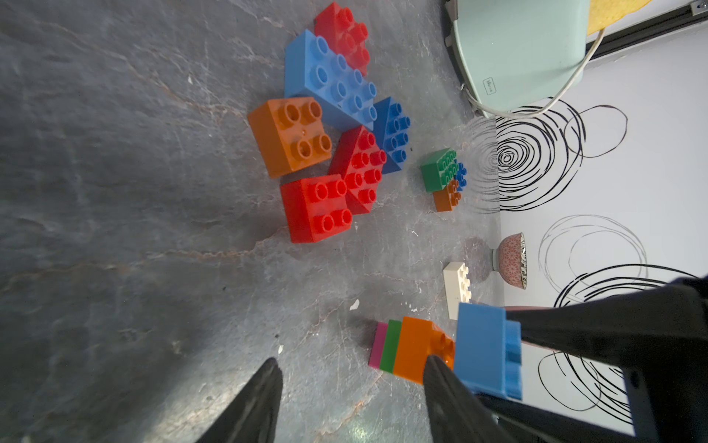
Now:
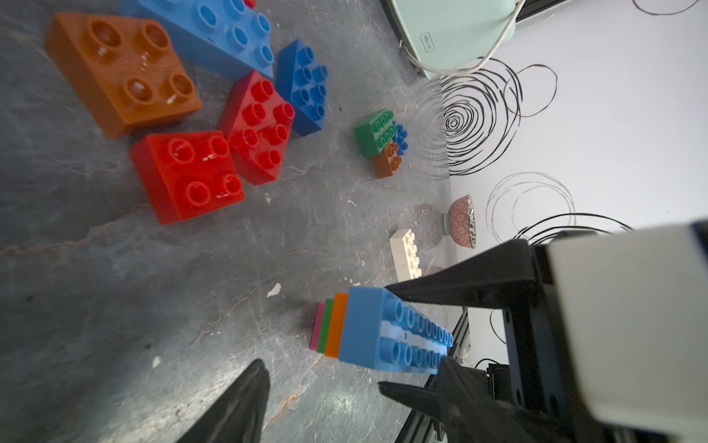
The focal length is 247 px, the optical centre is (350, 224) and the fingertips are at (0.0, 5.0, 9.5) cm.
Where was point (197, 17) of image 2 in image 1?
[335, 91]
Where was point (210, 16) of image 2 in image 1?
[342, 89]
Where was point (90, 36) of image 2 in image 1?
[284, 115]
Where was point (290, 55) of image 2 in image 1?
[383, 110]
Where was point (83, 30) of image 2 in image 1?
[280, 111]
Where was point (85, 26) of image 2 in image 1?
[283, 108]
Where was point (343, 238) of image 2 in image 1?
[406, 265]
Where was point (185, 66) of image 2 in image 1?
[322, 126]
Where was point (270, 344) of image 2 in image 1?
[348, 352]
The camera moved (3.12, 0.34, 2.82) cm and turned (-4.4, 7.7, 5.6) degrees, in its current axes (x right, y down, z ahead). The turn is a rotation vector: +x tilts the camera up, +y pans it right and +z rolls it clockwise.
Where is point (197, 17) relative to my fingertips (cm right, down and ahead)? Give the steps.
Same point in image 1: (335, 91)
Lens distortion: small
Corrected for the turn = (335, 91) rotated by (4.4, -7.7, -5.6) degrees = (285, 66)
Disparity in x = 285 - 197 = 88 px
Pixels from centre = 285 - 350 = -65 px
Depth = (focal length · move right - pixels from centre · move ahead) / disparity = (247 · 3.12 - (-65) · 2.82) / 88 = (770.64 - (-183.3)) / 88 = 953.94 / 88 = 10.8 cm
Right of the camera ≈ -6.7 cm
Down from the camera ≈ -8.5 cm
Offset = (right, down, depth) - fingertips = (-6.7, -8.5, 10.8) - (0.0, 5.0, 9.5) = (-6.7, -13.5, 1.3) cm
Between the fingers? no
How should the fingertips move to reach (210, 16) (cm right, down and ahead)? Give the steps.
Same point in image 1: (342, 89)
Lens distortion: small
Corrected for the turn = (342, 89) rotated by (4.4, -7.7, -5.6) degrees = (292, 64)
Disparity in x = 292 - 210 = 82 px
Pixels from centre = 292 - 350 = -58 px
Depth = (focal length · move right - pixels from centre · move ahead) / disparity = (247 · 3.12 - (-58) · 2.82) / 82 = (770.64 - (-163.56)) / 82 = 934.2 / 82 = 11.4 cm
Right of the camera ≈ -6.5 cm
Down from the camera ≈ -9.0 cm
Offset = (right, down, depth) - fingertips = (-6.5, -9.0, 11.4) - (0.0, 5.0, 9.5) = (-6.5, -14.0, 1.9) cm
Between the fingers? no
